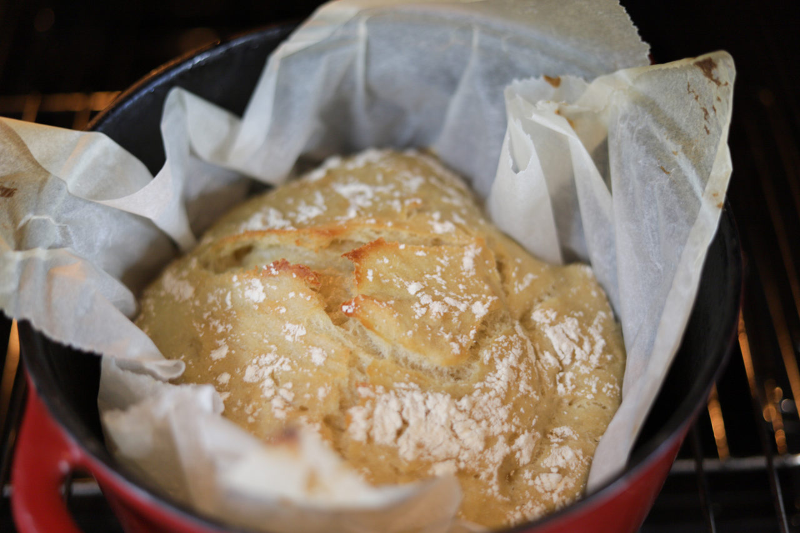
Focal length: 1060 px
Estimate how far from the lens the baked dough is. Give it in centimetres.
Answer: 39.8
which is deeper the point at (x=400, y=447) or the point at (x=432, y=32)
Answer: point at (x=432, y=32)
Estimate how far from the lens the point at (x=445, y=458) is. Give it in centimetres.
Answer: 37.8
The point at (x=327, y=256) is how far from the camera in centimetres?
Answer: 43.4
